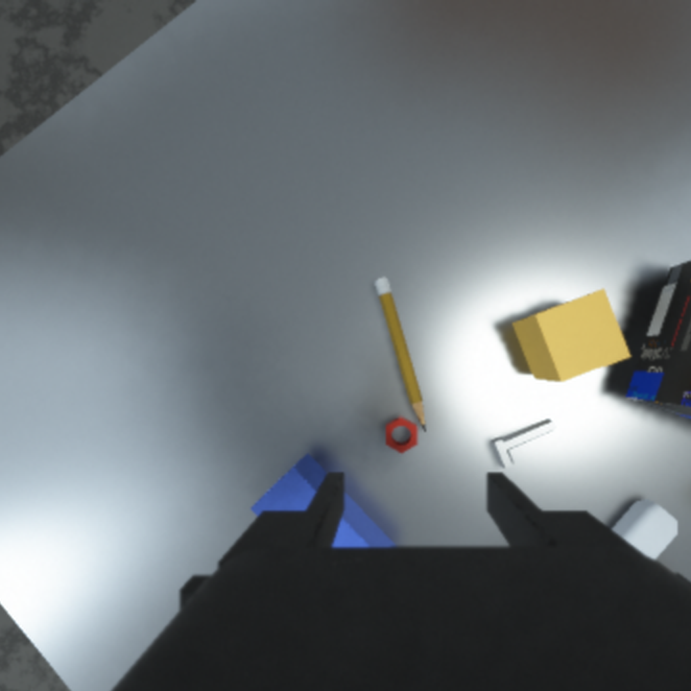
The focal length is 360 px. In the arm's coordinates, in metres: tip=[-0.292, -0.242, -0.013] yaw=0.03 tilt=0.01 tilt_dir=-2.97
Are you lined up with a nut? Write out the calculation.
Nut: pixel (400, 444)
Going straight down, the gripper lands at: (408, 446)
Gap right in the image ≈ -0.005 m
Gap up in the image ≈ 0.000 m
Image right, in the arm's axes = (cos(yaw), sin(yaw)) = (cos(0.03), sin(0.03)) = (1.000, 0.030)
Image up, in the arm's axes = (-sin(yaw), cos(yaw)) = (-0.030, 1.000)
Move = gap right × image right + gap up × image up = -0.005 × (1.000, 0.030) + 0.000 × (-0.030, 1.000) = (-0.005, 0.000) m
New position = tip + move = (-0.292, -0.242) + (-0.005, 0.000) = (-0.297, -0.242) m
Length of the move = √((-0.005)² + 0.000²) = 0.005 m
Lined up (within 0.02 m)? 0.005 < 0.02, so yes
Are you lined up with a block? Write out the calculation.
Block: pixel (572, 338)
Going straight down, the gripper lands at: (408, 446)
Gap right in the image ≈ 0.087 m
Gap up in the image ≈ 0.064 m
Image right, in the arm's axes = (cos(yaw), sin(yaw)) = (cos(0.03), sin(0.03)) = (1.000, 0.030)
Image up, in the arm's axes = (-sin(yaw), cos(yaw)) = (-0.030, 1.000)
Move = gap right × image right + gap up × image up = 0.087 × (1.000, 0.030) + 0.064 × (-0.030, 1.000) = (0.085, 0.067) m
New position = tip + move = (-0.292, -0.242) + (0.085, 0.067) = (-0.207, -0.175) m
Length of the move = √(0.085² + 0.067²) = 0.108 m
Lined up (within 0.02 m)? 0.108 ≥ 0.02, so no
